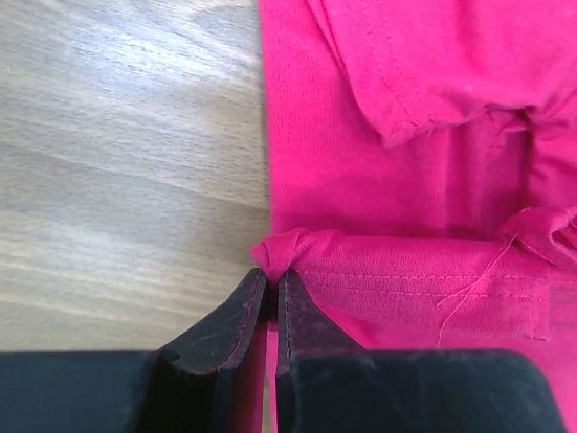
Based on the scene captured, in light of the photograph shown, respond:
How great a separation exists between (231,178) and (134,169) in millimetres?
39

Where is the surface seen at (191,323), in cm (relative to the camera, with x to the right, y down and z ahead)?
(-4.5, 4.9, 18.7)

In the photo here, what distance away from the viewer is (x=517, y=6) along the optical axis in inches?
5.94

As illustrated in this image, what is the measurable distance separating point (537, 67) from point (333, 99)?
2.97 inches

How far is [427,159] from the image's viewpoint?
0.167m

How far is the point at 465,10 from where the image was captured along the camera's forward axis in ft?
0.498

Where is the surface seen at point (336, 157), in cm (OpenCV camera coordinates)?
(2.0, -2.4, 16.8)

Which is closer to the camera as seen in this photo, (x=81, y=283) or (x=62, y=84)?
(x=62, y=84)

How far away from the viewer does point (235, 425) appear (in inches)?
2.41

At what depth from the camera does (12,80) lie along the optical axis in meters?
0.154

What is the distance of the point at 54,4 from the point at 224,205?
95 mm

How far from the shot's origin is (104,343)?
18.5 cm

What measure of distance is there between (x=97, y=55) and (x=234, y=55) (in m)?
0.051

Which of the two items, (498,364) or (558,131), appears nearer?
(498,364)

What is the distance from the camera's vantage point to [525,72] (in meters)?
0.152

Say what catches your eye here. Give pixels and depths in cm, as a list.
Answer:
- red t-shirt (403, 133): 15.6 cm

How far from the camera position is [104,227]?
0.172 meters

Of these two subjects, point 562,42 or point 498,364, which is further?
point 562,42
